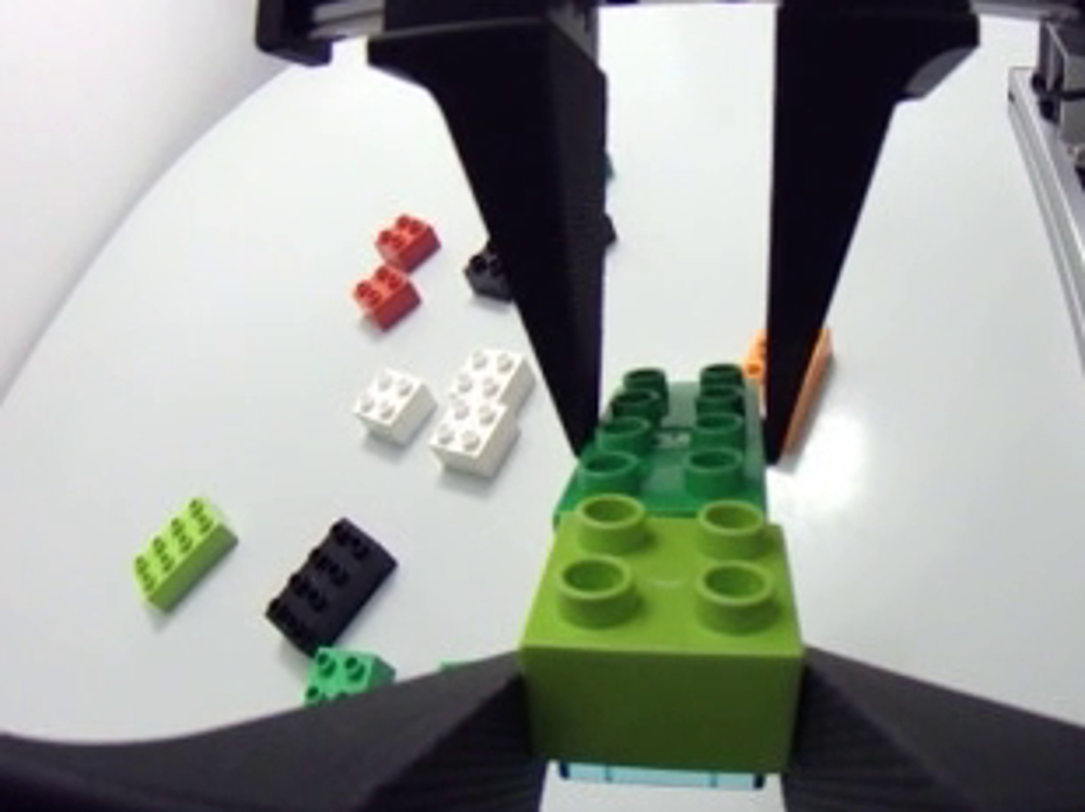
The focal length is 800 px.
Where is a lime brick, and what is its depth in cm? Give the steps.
Location: (666, 628)
Endpoints: (528, 625), (800, 641)
Span in the image = sqrt((800 - 528)^2 + (641 - 625)^2) = 272 px
Real span: about 3.1 cm
Distance = focal length * real span / span in the image = 800 * 3.1 / 272 = 9.1 cm
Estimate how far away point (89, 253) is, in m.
0.700
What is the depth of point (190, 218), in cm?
65.9
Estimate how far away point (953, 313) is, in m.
0.378
